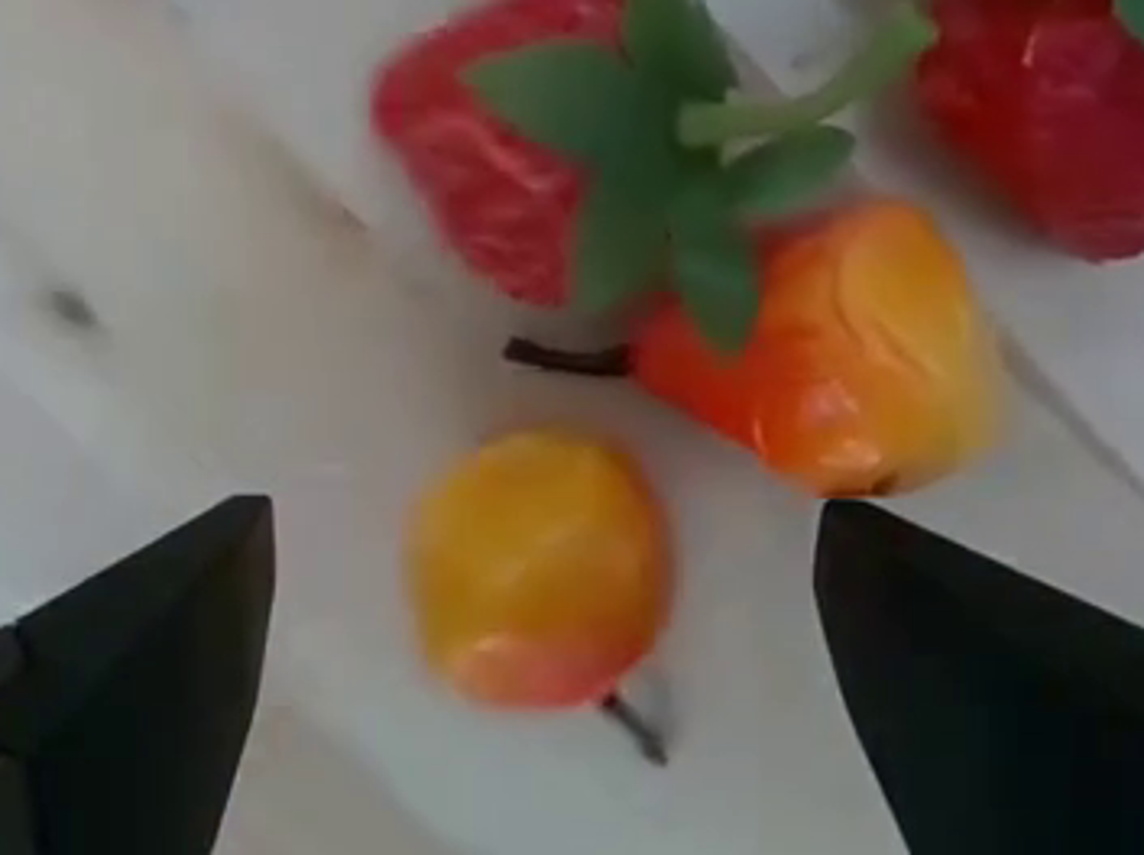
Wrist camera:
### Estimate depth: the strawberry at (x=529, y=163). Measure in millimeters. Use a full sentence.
The camera sees the strawberry at (x=529, y=163) at a depth of 89 millimeters.

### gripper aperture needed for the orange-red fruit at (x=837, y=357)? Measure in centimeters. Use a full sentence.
For the orange-red fruit at (x=837, y=357), the width is 3 centimeters.

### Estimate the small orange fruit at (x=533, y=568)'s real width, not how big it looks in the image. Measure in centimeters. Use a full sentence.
The true width of the small orange fruit at (x=533, y=568) is 3 centimeters.

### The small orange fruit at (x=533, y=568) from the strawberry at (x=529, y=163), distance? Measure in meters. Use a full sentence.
distance from the small orange fruit at (x=533, y=568) to the strawberry at (x=529, y=163) is roughly 0.04 meters

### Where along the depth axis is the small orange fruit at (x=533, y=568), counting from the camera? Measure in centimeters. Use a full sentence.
The distance between the lens and the small orange fruit at (x=533, y=568) is 10 centimeters.

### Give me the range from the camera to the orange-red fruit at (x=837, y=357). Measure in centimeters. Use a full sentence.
In this image, the depth of the orange-red fruit at (x=837, y=357) is roughly 9 centimeters.

